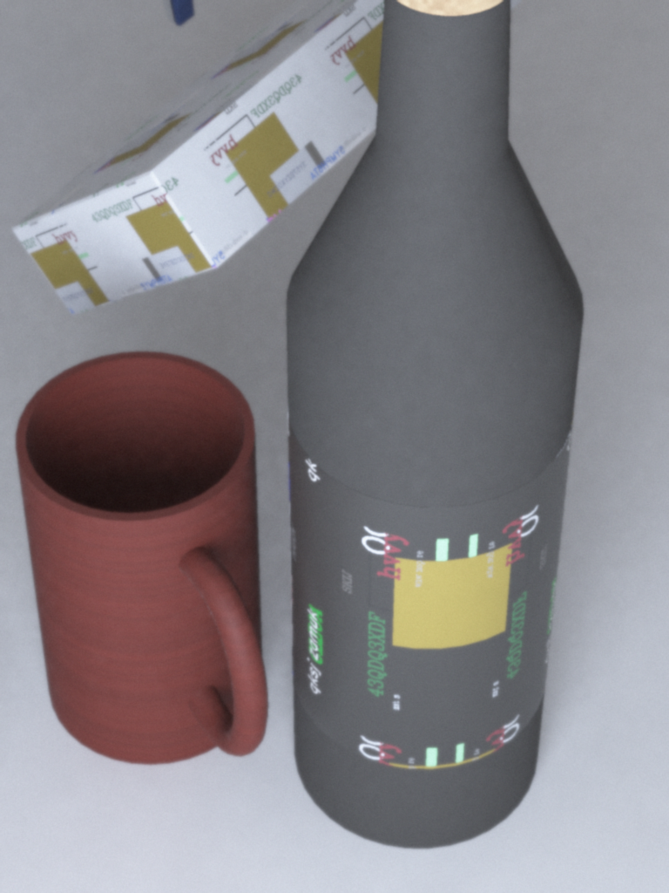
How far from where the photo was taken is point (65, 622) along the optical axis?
27.12 inches

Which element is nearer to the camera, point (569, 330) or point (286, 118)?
point (569, 330)

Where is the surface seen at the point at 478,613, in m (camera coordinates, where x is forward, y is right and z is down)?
(0.630, 0.039, 0.045)

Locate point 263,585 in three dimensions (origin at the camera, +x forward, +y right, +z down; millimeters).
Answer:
(777, -24, 46)

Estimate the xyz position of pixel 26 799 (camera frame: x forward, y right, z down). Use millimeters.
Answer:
(716, -94, 108)

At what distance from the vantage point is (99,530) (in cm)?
65.0

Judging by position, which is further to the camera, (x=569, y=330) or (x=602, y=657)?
(x=602, y=657)

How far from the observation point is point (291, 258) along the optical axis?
0.892 m

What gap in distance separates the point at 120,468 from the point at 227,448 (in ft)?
0.135

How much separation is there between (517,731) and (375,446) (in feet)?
0.442

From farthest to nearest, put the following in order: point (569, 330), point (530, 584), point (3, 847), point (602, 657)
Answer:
point (602, 657) > point (3, 847) > point (530, 584) > point (569, 330)

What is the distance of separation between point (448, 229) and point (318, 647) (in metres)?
0.154

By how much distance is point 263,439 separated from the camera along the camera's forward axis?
0.825 meters

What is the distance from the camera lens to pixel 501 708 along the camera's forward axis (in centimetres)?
66.6

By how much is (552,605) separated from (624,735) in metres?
0.087

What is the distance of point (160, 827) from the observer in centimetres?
70.9

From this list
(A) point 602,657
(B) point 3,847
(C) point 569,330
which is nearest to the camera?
(C) point 569,330

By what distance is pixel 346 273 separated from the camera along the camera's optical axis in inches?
22.41

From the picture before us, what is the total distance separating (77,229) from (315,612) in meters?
0.173

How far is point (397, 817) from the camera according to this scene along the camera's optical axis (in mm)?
693

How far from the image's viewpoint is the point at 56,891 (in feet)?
2.272

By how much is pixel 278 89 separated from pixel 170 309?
0.152m
